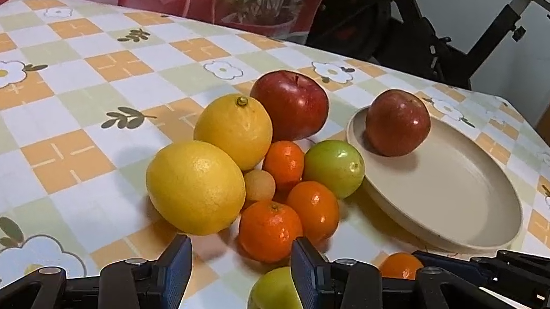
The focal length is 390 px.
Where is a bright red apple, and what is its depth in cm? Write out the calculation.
Location: (294, 102)
Edges: (277, 70), (308, 135)
Apparent size = √((308 - 277)² + (135 - 70)²) = 72 px
True size ≈ 6.0 cm
Depth = focal length · true size / apparent size = 390 · 6.0 / 72 = 32.5 cm
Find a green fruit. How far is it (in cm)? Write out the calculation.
Location: (332, 163)
Edges: (307, 152), (362, 180)
Apparent size = √((362 - 307)² + (180 - 152)²) = 62 px
True size ≈ 4.5 cm
Depth = focal length · true size / apparent size = 390 · 4.5 / 62 = 28.3 cm
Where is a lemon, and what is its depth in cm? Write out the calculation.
Location: (195, 184)
Edges: (159, 150), (232, 222)
Apparent size = √((232 - 159)² + (222 - 150)²) = 103 px
True size ≈ 6.0 cm
Depth = focal length · true size / apparent size = 390 · 6.0 / 103 = 22.7 cm
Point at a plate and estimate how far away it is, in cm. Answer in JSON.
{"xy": [446, 191], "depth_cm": 34.0}
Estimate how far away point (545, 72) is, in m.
1.124
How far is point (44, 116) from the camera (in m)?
0.298
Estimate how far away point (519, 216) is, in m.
0.296
